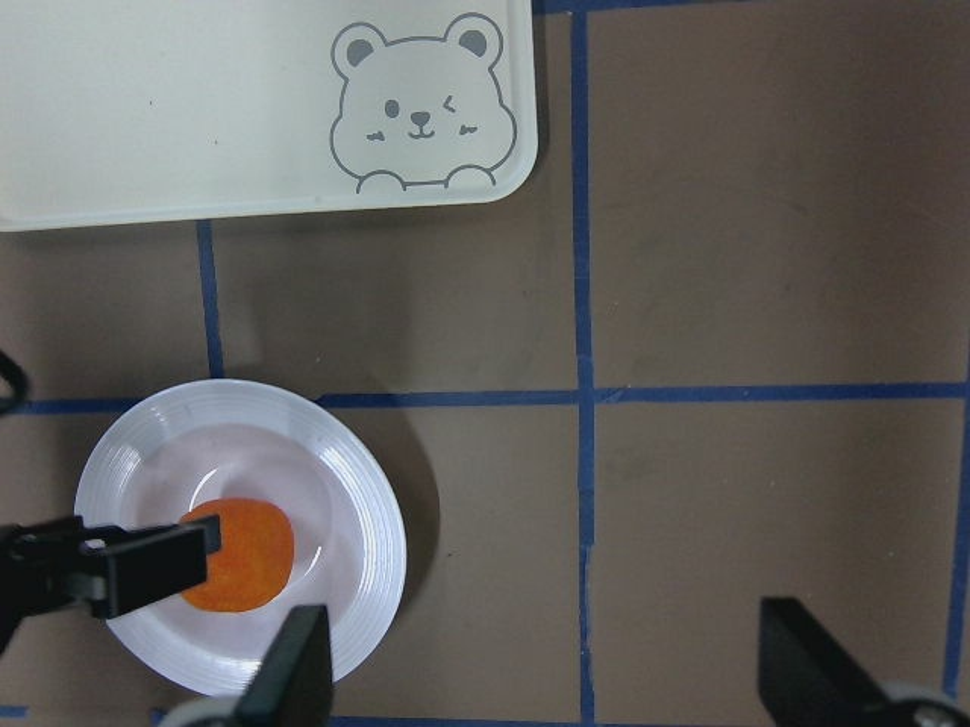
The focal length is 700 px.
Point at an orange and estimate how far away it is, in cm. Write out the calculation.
Position in the image: (250, 568)
Opposite edges: (237, 499), (237, 611)
Apparent span = 611 - 499 = 112 px
True span: about 6.9 cm
Distance = focal length * true span / apparent span = 700 * 6.9 / 112 = 43.1 cm
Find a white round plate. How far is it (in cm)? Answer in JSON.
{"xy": [203, 439], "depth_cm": 46.1}
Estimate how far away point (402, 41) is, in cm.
42.7
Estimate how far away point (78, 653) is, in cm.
52.2
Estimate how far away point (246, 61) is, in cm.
43.7
